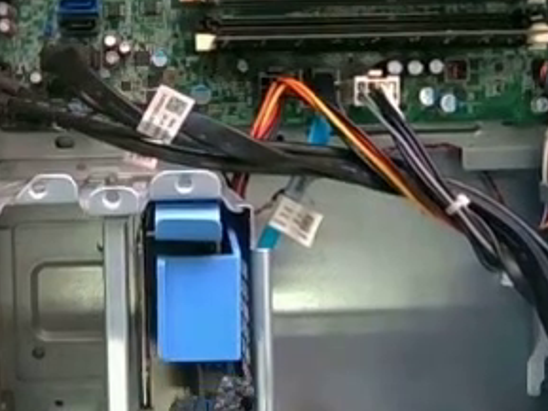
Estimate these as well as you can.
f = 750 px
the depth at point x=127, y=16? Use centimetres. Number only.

31.5

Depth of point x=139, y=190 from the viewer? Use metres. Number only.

0.187

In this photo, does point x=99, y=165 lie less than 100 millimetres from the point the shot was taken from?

No

